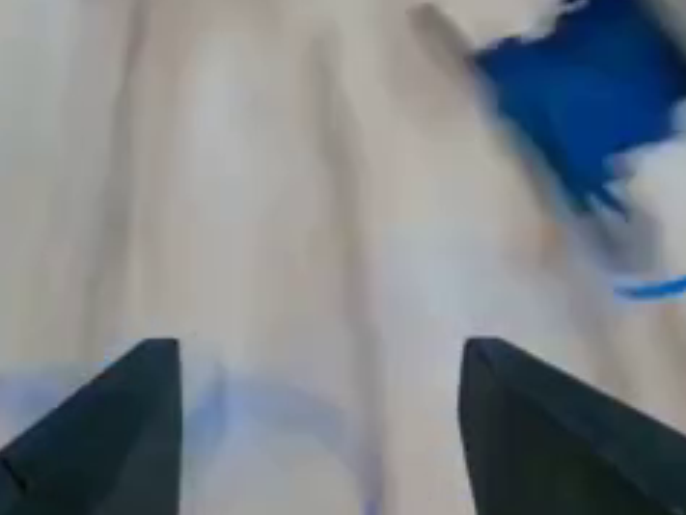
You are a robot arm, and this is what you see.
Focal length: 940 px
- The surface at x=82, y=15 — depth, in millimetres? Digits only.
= 465
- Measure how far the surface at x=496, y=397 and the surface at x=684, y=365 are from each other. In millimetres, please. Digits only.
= 379
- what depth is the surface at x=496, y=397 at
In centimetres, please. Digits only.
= 9.6
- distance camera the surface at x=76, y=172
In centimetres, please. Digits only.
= 40.4
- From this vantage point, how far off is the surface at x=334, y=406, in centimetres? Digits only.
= 37.6
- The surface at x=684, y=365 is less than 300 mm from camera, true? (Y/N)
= N.
